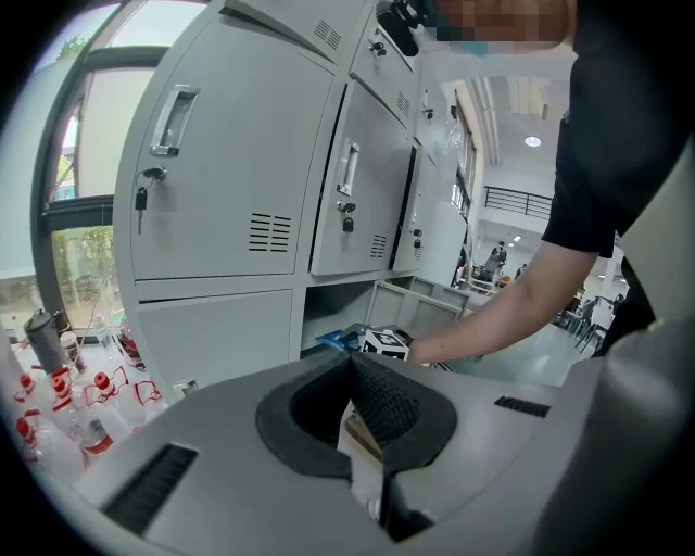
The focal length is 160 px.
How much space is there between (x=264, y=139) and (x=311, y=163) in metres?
0.090

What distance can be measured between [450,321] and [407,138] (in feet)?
1.819

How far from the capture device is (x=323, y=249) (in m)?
0.307

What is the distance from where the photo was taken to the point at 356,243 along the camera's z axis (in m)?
0.377

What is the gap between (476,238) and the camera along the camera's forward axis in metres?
3.740

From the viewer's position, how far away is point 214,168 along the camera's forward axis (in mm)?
165

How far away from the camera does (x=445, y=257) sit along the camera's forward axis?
80.7 cm

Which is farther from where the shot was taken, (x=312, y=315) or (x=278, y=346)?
(x=312, y=315)

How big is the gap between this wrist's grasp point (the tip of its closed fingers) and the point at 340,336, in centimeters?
33.8

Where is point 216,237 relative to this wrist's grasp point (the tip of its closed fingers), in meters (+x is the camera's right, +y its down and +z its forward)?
(-0.198, -0.109, 0.089)

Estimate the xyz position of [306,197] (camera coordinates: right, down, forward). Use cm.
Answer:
(-7.3, -14.2, 27.5)

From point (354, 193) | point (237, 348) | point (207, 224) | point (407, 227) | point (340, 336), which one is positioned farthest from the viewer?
point (407, 227)

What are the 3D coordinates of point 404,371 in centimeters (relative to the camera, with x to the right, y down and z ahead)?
(2.9, 5.0, 7.5)

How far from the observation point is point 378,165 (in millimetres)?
349

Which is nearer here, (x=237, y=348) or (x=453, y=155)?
(x=237, y=348)

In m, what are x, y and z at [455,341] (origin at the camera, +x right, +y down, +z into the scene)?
(0.210, 0.128, 0.272)

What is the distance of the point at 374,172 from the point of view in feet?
1.132

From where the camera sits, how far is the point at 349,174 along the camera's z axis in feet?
0.972

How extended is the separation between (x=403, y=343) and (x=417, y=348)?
39 millimetres

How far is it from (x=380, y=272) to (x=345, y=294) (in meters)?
0.198

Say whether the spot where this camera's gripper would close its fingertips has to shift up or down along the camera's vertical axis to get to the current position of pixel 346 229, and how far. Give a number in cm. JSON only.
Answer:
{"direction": "up", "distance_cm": 13.8}

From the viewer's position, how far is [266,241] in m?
0.253

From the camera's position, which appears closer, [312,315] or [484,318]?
[484,318]

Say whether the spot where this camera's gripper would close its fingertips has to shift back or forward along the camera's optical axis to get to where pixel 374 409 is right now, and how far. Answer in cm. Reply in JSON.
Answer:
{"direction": "back", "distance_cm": 3.7}

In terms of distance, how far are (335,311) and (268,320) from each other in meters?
0.413

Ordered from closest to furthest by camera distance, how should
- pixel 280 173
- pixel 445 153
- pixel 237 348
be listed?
1. pixel 280 173
2. pixel 237 348
3. pixel 445 153

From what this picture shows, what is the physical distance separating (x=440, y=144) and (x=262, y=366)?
3.329 ft
